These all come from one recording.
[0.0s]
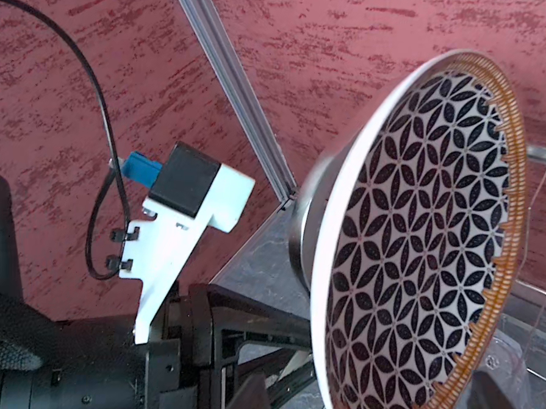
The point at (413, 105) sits 20 cm from the camera.
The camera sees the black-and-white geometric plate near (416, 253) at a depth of 25 cm.
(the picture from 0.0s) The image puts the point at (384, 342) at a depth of 24 cm.
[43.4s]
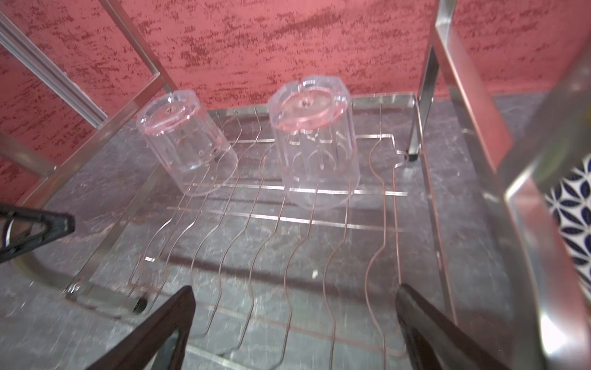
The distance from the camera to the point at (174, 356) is 8 cm.
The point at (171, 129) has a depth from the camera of 21 cm.
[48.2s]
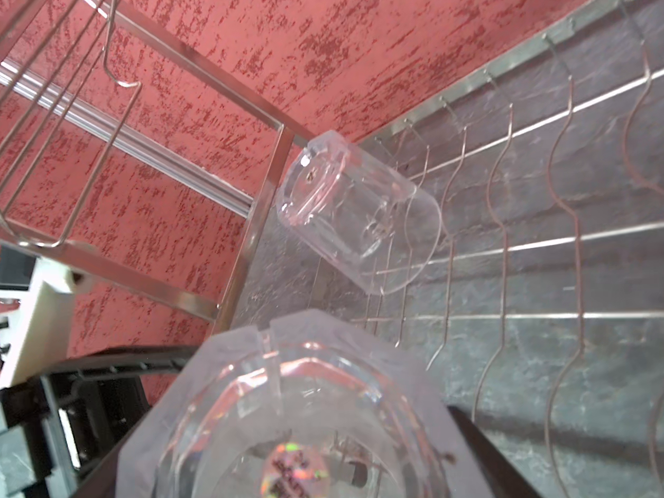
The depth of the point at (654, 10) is 25 cm.
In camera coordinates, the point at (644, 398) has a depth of 19 cm.
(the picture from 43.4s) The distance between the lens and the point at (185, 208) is 33 cm.
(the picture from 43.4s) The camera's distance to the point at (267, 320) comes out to 21 cm.
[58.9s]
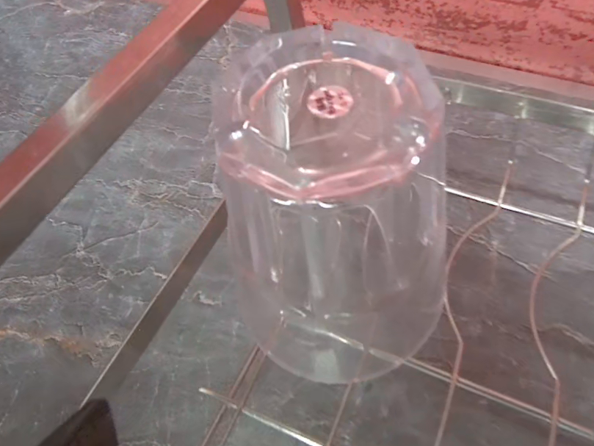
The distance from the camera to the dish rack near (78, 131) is 13 cm.
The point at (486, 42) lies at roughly 34 cm from the camera.
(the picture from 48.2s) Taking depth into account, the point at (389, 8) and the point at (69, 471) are 41 cm apart.
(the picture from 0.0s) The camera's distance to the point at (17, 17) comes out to 55 cm.
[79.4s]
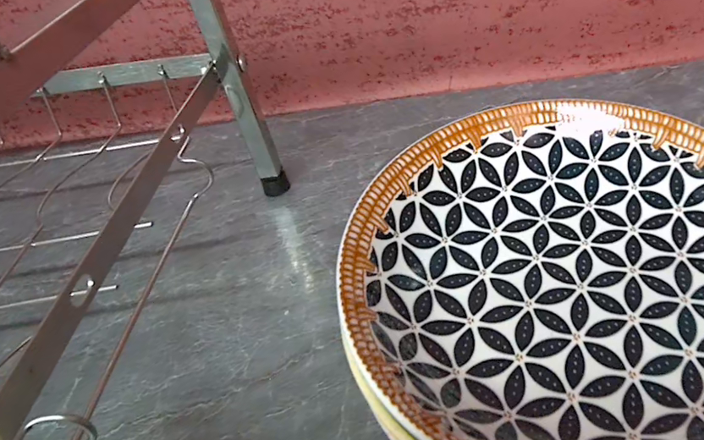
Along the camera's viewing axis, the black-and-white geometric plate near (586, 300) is 24 cm out.
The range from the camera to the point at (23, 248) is 40 cm.
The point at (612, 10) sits 42 cm from the camera.
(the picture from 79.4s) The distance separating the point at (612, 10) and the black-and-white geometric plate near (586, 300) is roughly 29 cm.
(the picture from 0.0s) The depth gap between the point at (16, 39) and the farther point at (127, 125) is 12 cm.
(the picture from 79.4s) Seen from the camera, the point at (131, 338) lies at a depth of 33 cm.
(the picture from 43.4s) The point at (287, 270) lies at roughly 24 cm from the camera.
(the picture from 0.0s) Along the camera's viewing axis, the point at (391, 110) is 15 cm out.
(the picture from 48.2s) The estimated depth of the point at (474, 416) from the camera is 24 cm.
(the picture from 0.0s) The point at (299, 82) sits 63 cm from the camera.
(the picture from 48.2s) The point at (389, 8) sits 35 cm from the camera.
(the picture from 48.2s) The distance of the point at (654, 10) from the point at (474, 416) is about 28 cm.
